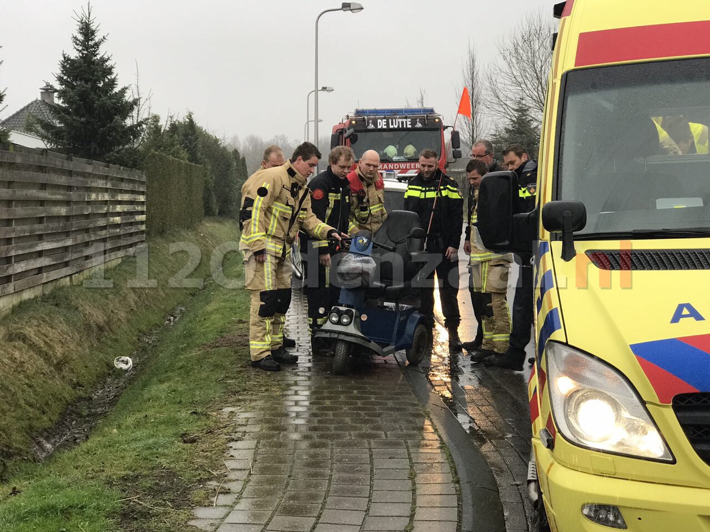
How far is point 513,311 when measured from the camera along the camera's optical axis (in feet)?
26.8

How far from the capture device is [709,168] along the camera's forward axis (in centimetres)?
365

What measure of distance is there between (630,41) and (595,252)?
4.41ft

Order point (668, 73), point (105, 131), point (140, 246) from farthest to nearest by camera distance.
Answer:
point (105, 131) > point (140, 246) > point (668, 73)

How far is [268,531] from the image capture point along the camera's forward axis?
3.86m

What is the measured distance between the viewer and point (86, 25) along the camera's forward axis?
19.7 metres

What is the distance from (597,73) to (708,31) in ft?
1.87

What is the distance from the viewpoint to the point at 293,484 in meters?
4.53

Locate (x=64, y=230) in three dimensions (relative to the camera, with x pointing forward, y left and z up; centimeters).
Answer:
(1054, 399, 49)

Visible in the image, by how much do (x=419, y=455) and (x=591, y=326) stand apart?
8.13 feet

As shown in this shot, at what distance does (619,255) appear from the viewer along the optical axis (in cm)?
326

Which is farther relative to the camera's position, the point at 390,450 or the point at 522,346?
the point at 522,346

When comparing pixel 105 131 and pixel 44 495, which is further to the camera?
pixel 105 131

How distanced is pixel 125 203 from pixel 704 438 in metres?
14.0

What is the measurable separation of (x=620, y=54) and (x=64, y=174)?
29.0ft

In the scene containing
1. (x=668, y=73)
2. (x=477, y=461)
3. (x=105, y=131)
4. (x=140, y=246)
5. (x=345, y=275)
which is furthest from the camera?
(x=105, y=131)

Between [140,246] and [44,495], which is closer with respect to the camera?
[44,495]

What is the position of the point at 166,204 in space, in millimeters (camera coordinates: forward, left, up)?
(20219, 4968, 1617)

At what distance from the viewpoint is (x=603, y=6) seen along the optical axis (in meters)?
4.12

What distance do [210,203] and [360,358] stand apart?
23772mm

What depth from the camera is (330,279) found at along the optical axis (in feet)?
26.4

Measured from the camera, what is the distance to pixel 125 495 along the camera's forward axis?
4.29m

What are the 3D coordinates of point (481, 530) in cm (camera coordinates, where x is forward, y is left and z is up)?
(396, -65, -137)
